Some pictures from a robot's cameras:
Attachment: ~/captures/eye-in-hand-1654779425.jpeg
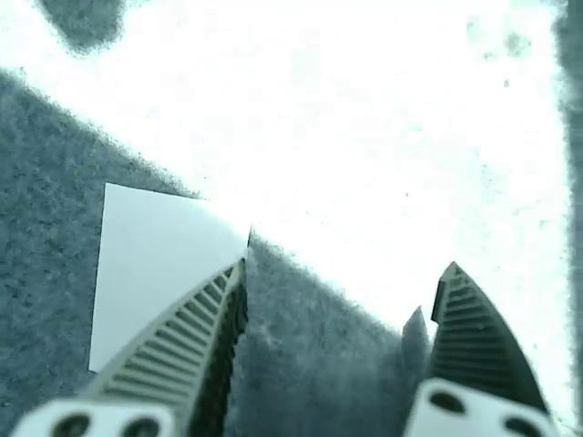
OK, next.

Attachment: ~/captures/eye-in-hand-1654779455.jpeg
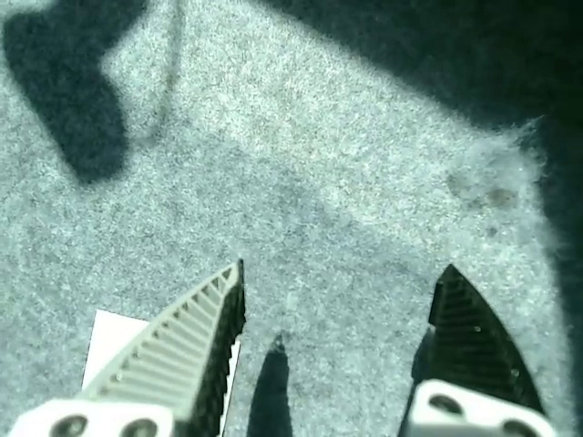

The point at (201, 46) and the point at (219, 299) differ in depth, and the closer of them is the point at (219, 299).
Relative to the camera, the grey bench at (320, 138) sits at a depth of 17.4 cm.
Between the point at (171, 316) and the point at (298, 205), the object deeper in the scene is the point at (298, 205).
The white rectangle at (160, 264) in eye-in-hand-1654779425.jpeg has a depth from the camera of 18.7 cm.
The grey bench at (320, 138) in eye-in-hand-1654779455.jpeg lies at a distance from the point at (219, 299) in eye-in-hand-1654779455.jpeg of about 9.2 cm.
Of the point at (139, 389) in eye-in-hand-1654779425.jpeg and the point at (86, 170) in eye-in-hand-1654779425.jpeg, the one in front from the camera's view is the point at (139, 389) in eye-in-hand-1654779425.jpeg.
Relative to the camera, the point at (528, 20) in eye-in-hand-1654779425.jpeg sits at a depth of 15.9 cm.
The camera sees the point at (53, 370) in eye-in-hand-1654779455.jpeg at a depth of 18.6 cm.
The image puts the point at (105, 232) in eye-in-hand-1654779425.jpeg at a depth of 18.8 cm.
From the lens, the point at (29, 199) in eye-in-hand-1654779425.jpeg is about 19.2 cm away.
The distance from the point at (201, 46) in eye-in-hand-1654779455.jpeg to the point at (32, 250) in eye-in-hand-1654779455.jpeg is 12.2 cm.
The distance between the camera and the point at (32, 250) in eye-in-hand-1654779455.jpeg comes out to 19.3 cm.
